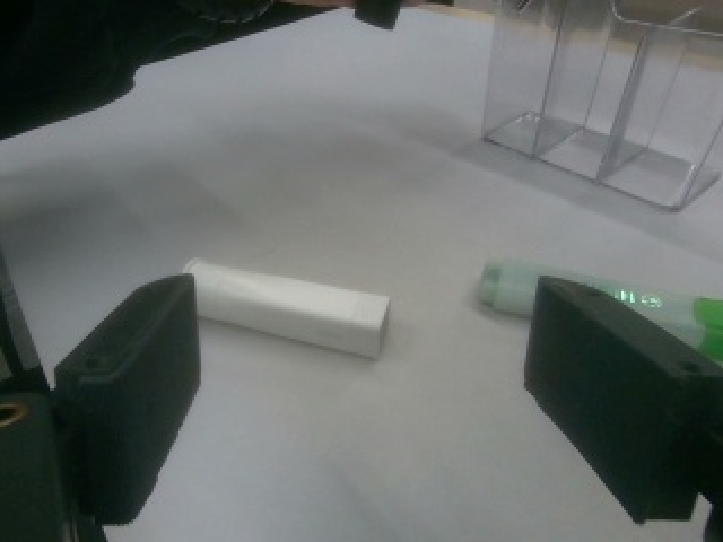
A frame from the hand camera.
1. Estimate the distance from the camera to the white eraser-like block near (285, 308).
19.9 cm
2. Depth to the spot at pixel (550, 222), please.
27.0 cm
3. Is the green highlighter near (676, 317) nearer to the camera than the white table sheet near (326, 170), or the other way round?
the green highlighter
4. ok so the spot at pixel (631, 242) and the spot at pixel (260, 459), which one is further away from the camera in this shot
the spot at pixel (631, 242)
